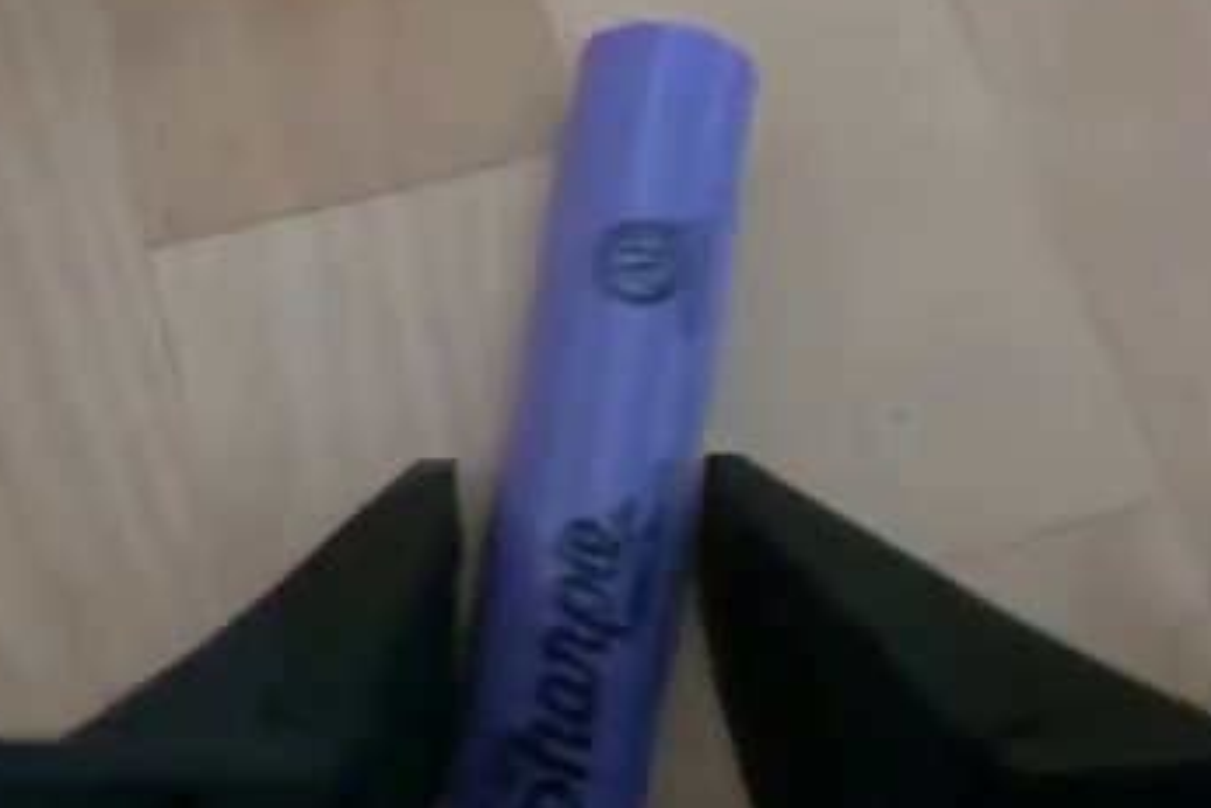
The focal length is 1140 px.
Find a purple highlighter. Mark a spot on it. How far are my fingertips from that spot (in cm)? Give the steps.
Where the fingertips would meet: at (568, 504), depth ≈ 10.9 cm
Purple highlighter: at (635, 274), depth ≈ 9.2 cm
Forward = object depth − fingertip depth = 9.2 − 10.9 = -1.7 cm
Right of the fingertips ≈ 0.4 cm
Down from the fingertips ≈ -2.1 cm
Distance = √(forward² + right² + down²) = √((-1.7)² + 0.4² + (-2.1)²) = 2.7 cm
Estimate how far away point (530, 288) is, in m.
0.105
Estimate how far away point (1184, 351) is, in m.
0.110
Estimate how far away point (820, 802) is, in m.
0.077
